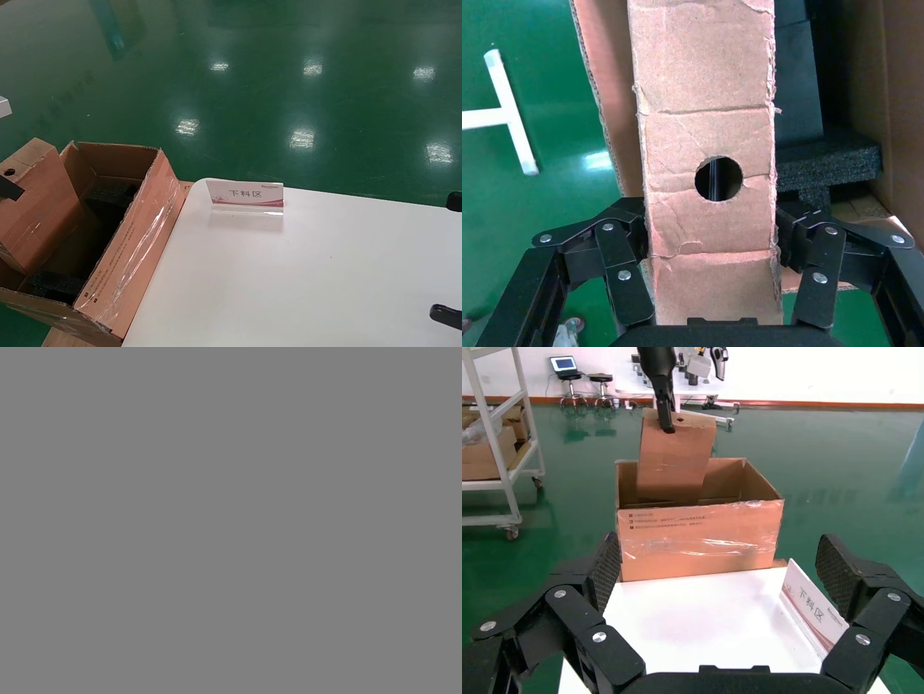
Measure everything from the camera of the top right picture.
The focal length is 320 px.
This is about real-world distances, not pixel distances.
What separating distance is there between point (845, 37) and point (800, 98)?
104 mm

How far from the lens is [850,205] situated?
464mm

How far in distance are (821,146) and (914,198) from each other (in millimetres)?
143

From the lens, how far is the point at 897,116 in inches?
13.98

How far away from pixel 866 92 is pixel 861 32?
0.076 meters

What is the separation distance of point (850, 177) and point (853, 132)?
0.336ft

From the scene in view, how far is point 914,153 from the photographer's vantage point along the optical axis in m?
0.328

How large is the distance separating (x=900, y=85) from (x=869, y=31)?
0.322 ft

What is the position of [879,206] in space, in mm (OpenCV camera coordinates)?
(256, 45, 440)

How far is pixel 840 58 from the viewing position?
49.9cm

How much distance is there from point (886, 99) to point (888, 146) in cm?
5.6

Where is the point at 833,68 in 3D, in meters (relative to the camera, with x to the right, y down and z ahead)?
(0.234, -0.176, 0.534)

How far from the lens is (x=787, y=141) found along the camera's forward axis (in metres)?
0.512

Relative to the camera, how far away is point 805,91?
490 mm

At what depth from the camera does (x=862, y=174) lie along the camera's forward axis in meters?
0.413

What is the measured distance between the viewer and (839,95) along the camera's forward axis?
522 mm

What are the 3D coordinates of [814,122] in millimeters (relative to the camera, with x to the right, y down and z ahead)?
(189, -80, 502)

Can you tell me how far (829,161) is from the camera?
16.27 inches
